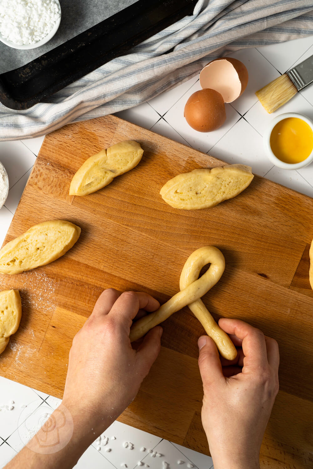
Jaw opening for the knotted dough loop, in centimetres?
8.6

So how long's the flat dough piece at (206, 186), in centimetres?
9.6

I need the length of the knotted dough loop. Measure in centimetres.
12.5

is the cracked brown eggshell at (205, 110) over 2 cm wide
yes

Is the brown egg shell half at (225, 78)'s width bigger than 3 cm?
yes

